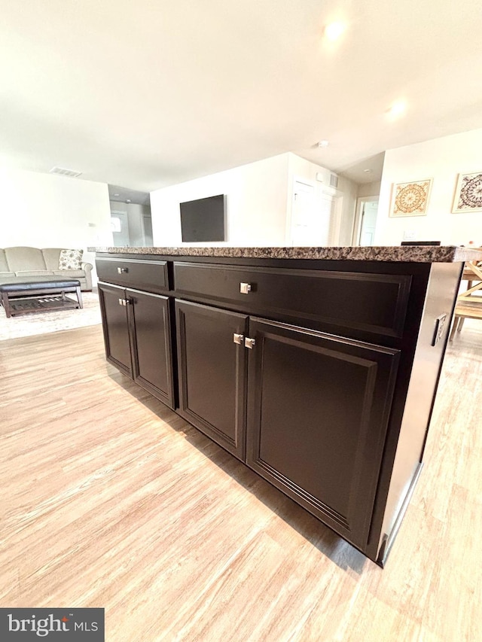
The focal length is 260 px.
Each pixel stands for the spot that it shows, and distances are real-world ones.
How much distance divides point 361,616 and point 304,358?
664 mm

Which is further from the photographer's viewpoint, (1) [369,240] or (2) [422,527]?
(1) [369,240]

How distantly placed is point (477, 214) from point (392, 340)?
12.7 ft

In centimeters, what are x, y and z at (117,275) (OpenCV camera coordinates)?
(-73, -27, 153)

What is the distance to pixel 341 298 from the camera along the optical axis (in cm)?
62

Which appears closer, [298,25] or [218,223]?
[298,25]

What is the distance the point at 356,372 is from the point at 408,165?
433 centimetres

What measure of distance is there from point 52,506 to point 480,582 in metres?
1.38

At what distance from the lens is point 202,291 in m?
0.99

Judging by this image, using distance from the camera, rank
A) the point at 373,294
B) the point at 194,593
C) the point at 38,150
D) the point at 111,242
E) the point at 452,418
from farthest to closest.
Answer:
the point at 111,242
the point at 38,150
the point at 452,418
the point at 194,593
the point at 373,294

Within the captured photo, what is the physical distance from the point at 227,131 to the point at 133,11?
1839 mm

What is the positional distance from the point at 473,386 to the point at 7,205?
25.2ft

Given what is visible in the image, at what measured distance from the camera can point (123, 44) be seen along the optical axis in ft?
6.56

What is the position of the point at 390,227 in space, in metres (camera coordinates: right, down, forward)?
(2.21, -1.38, 3.86)

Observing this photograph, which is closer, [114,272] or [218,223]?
[114,272]

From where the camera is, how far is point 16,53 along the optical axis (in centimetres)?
212

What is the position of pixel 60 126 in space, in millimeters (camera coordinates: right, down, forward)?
(-2310, -2498, 3346)

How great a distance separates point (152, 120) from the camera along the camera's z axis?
10.3 feet

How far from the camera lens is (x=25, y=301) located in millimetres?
4230

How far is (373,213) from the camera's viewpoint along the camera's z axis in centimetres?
713

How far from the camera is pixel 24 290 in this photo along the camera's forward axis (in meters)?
3.72

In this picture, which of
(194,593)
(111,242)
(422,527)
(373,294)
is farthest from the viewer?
(111,242)

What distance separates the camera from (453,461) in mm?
1197
